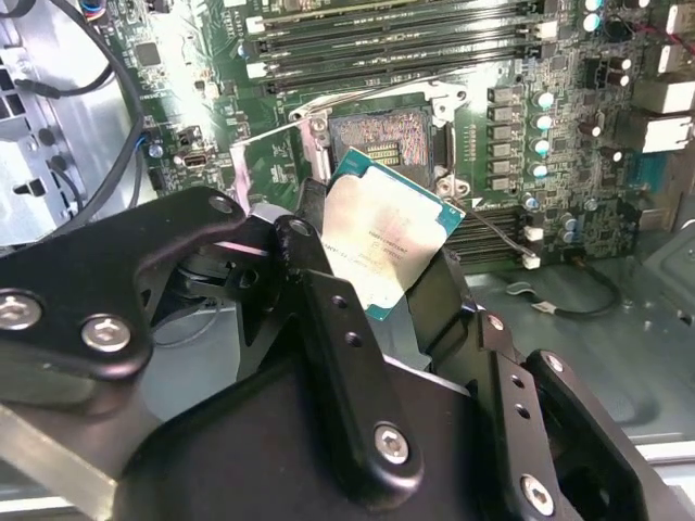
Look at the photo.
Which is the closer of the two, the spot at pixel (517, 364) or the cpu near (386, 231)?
The spot at pixel (517, 364), by the look of it.
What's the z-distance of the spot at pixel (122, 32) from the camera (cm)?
Roughly 22.8 cm.
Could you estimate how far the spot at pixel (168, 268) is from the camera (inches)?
The spot at pixel (168, 268) sits about 3.4 in away.
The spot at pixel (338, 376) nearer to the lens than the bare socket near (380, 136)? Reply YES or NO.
YES.
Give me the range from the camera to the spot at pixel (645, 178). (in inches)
Around 10.2 in.
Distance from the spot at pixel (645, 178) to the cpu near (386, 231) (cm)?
Roughly 20.8 cm.
